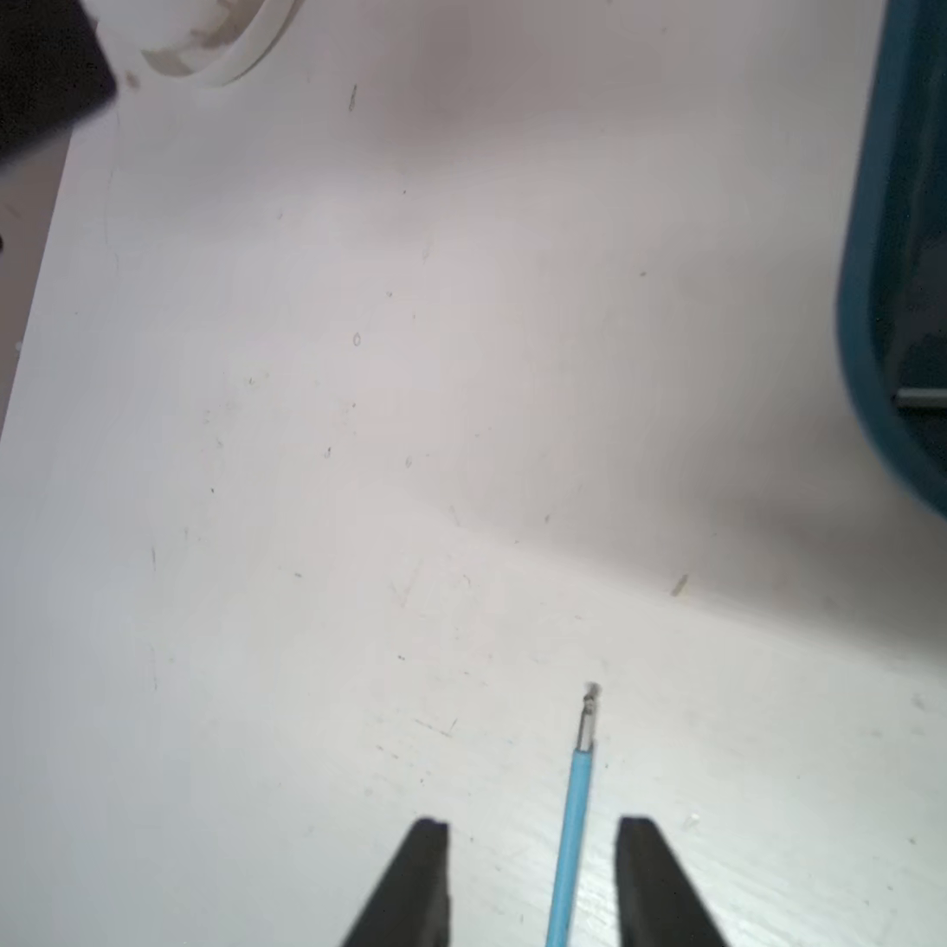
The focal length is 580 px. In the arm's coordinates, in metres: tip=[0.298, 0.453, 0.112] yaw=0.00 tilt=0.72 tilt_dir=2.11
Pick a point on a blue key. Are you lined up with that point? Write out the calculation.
Blue key: at (568, 865)
Where the gripper would land if lowered vertically: (654, 731)
Gap right in the image ≈ -0.028 m
Gap up in the image ≈ -0.042 m
Image right, in the arm's axes = (cos(yaw), sin(yaw)) = (cos(0.00), sin(0.00)) = (1.000, 0.000)
Image up, in the arm's axes = (-sin(yaw), cos(yaw)) = (0.000, 1.000)
Move = gap right × image right + gap up × image up = -0.028 × (1.000, 0.000) + (-0.042) × (0.000, 1.000) = (-0.028, -0.042) m
New position = tip + move = (0.298, 0.453) + (-0.028, -0.042) = (0.270, 0.411) m
Length of the move = √((-0.028)² + (-0.042)²) = 0.050 m
Lined up (within 0.02 m)? 0.050 ≥ 0.02, so no
